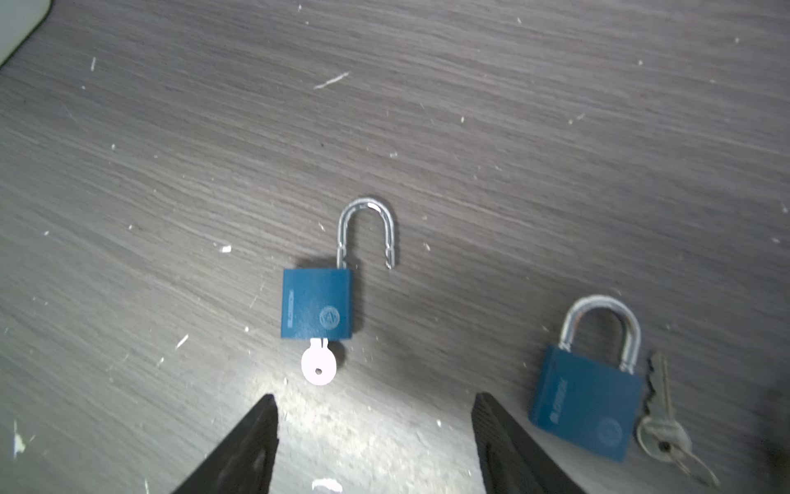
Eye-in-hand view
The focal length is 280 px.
For alignment with the gripper, which side of the frame should the blue padlock be shifted toward?

Right

Which side of the jaws is the silver key on in the picture, left or right?

Left

